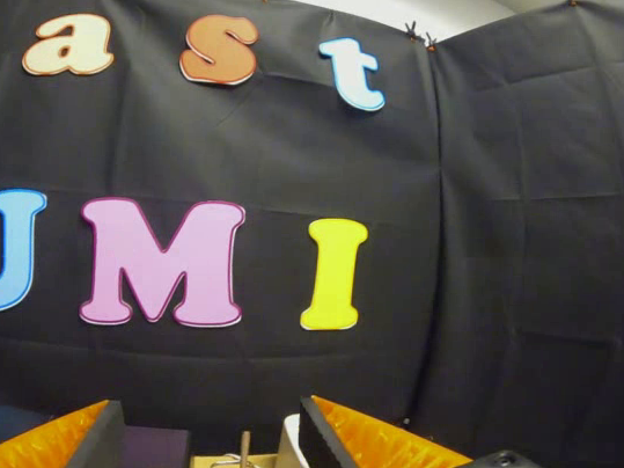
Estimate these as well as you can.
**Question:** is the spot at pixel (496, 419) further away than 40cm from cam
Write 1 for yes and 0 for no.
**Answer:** 1

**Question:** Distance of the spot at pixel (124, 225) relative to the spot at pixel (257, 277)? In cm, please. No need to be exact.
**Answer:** Roughly 33cm in a straight line.

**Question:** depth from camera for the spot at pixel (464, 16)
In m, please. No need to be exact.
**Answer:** The camera is 1.30m from the spot at pixel (464, 16).

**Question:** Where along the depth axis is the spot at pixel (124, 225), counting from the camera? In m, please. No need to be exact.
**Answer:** Estimated at 0.74m.

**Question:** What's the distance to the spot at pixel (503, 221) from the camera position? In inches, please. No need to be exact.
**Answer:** About 39in from the camera.

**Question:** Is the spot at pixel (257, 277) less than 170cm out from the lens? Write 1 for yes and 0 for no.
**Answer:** 1

